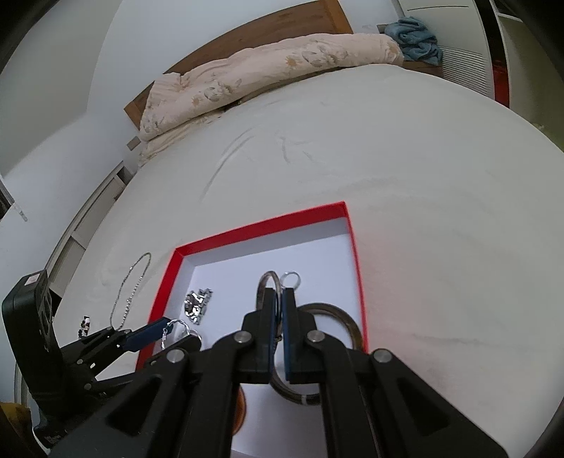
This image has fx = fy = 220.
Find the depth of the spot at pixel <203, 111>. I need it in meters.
The depth of the spot at pixel <203, 111> is 1.035 m.
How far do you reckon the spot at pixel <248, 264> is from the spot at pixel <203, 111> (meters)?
The 3D distance between the spot at pixel <248, 264> and the spot at pixel <203, 111> comes to 1.173 m.
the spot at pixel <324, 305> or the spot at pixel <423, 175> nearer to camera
For the spot at pixel <324, 305> versus the spot at pixel <423, 175>, closer to the camera is the spot at pixel <324, 305>.
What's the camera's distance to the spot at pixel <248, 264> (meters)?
The z-distance from the camera to the spot at pixel <248, 264> is 0.226 m.
